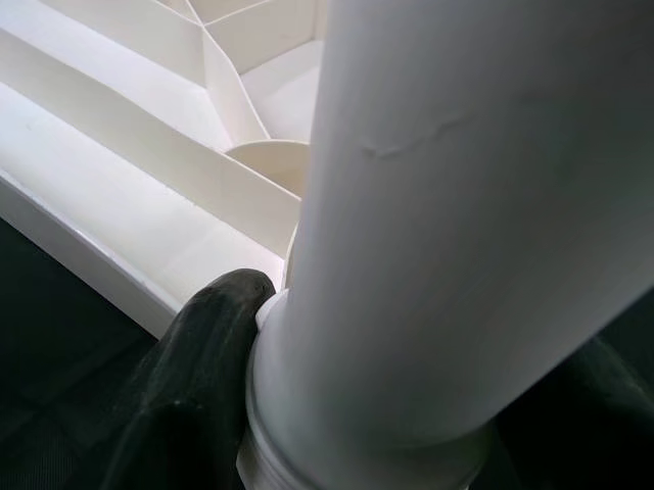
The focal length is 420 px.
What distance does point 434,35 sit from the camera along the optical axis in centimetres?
4.0

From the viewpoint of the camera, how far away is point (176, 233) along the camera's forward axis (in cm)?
18.9

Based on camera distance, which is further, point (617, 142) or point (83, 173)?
point (83, 173)

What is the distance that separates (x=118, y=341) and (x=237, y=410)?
0.109 m

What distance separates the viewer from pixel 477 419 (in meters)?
0.061

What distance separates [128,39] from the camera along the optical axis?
10.58 inches

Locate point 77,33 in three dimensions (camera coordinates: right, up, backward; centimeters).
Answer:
(-16.5, 13.9, -27.2)

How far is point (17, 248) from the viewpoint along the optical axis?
0.550 feet

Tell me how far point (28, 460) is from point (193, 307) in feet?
0.331

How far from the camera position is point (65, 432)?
13.0 centimetres

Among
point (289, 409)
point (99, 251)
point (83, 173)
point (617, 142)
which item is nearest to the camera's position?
point (617, 142)

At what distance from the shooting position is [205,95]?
25.4 cm

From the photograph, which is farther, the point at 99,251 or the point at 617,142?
the point at 99,251

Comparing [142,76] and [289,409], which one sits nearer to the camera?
[289,409]

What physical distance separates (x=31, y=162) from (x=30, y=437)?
0.435ft

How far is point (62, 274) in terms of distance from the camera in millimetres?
165

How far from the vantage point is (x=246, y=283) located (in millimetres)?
78

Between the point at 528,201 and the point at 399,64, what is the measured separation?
0.020 m

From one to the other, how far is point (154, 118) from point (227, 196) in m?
0.048

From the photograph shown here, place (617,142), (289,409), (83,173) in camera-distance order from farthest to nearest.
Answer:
(83,173)
(289,409)
(617,142)

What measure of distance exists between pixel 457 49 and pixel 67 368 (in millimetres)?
158

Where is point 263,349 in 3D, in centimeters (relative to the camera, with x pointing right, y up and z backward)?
(-1.0, -1.7, -6.6)

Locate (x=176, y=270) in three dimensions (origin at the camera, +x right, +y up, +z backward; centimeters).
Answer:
(-6.4, -1.2, -17.7)
